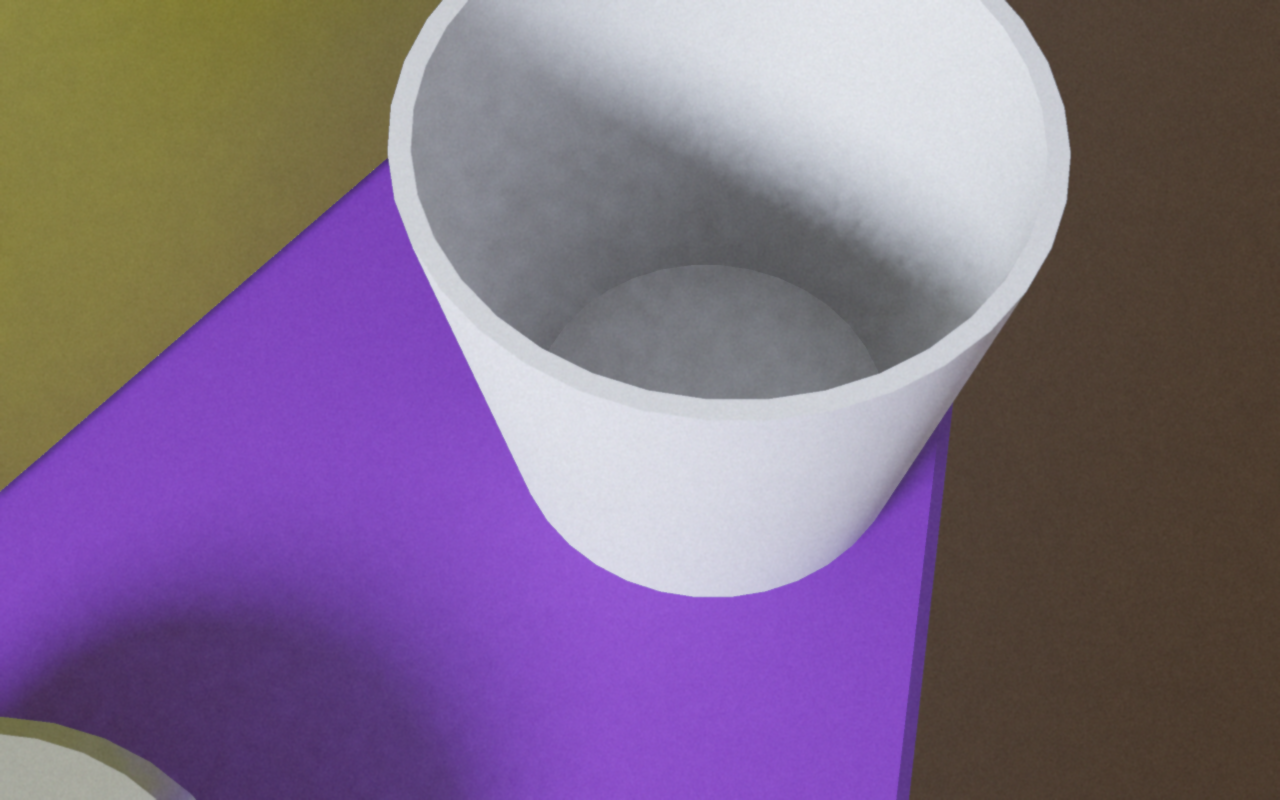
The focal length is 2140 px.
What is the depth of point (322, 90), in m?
0.347
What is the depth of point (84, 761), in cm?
28.2
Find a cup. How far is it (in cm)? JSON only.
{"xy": [724, 253], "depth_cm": 36.0}
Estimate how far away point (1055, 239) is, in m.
1.503
